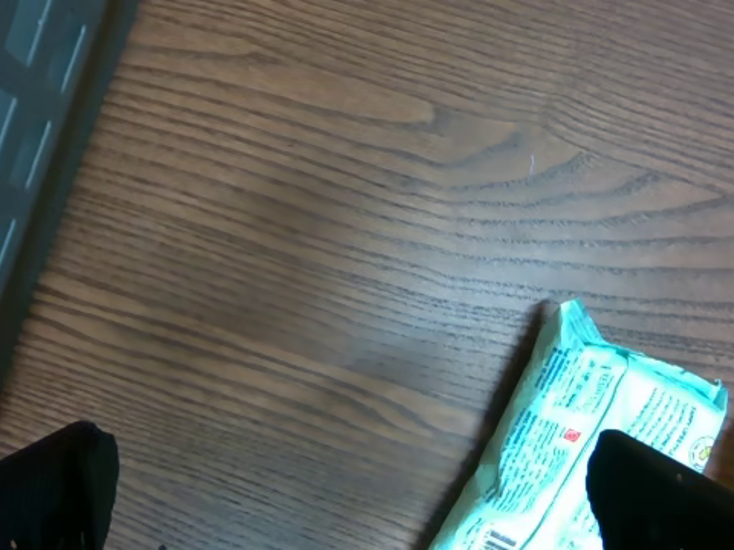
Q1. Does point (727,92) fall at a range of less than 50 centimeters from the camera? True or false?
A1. true

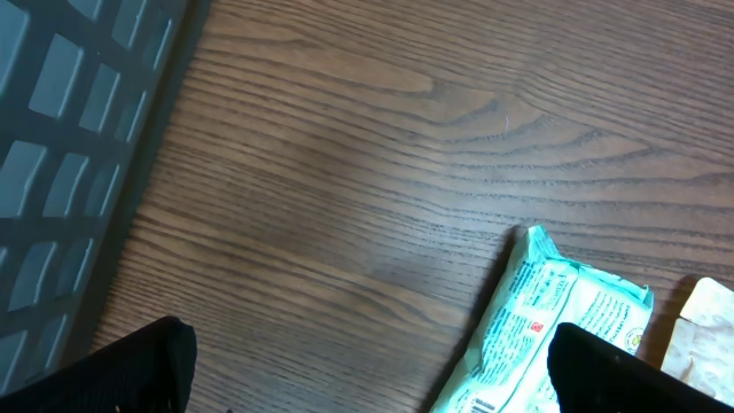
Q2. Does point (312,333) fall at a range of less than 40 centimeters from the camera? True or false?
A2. true

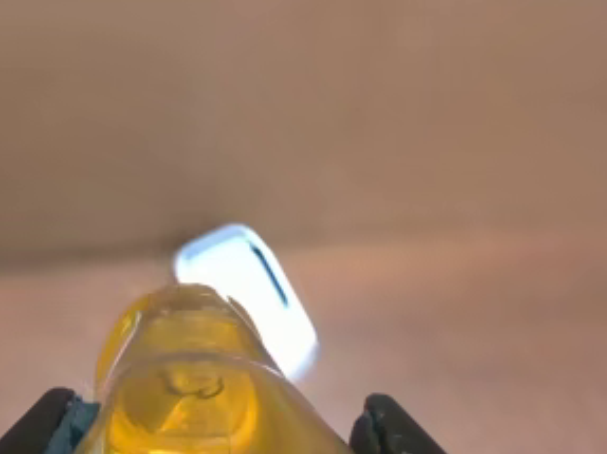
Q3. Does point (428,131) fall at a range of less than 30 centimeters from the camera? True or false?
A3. false

